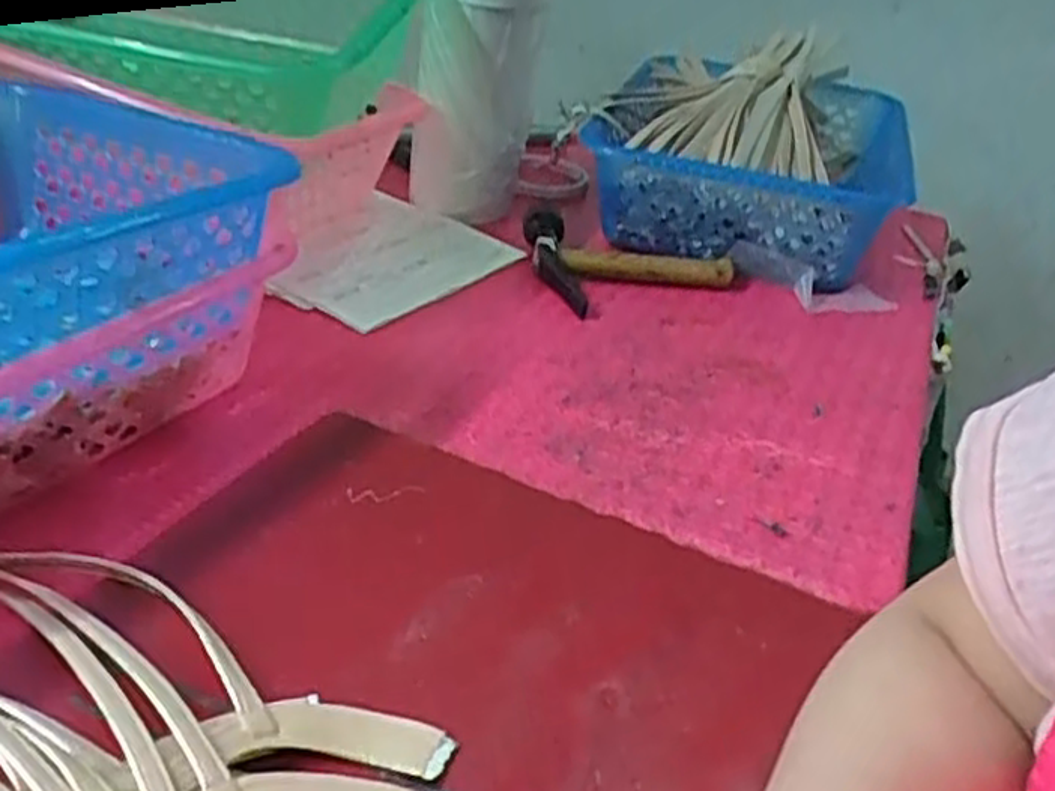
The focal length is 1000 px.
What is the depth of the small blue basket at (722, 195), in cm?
84.6
